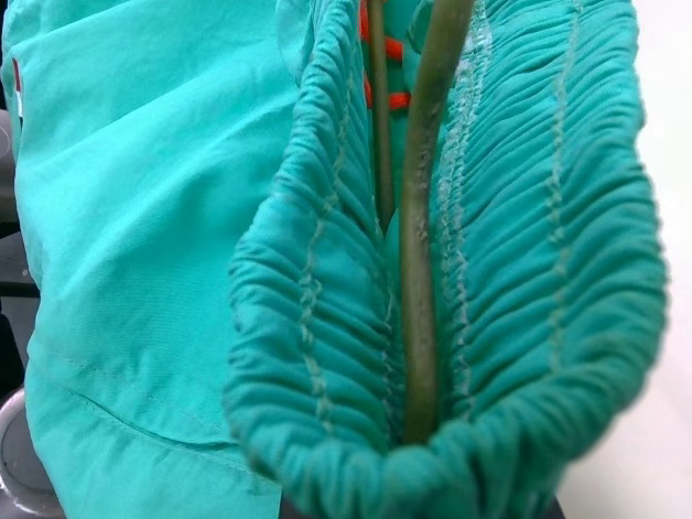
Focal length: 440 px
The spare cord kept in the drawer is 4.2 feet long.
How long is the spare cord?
4.2 feet
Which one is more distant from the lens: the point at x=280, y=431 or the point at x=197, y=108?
Measured from the camera, the farther of the point at x=280, y=431 and the point at x=197, y=108 is the point at x=197, y=108.
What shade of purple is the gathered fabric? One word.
Teal
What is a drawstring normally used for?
It is pulled and tied to tighten or close a piece of fabric, such as a waistband.
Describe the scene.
A close view shows teal fabric with a gathered, stitched elastic band forming a narrow opening. Two thin brownish-green rods or cords run down into the opening, with bright orange-red cord near the top. A pale surface is on the right, and dark and grey objects are partly visible at the left edge.
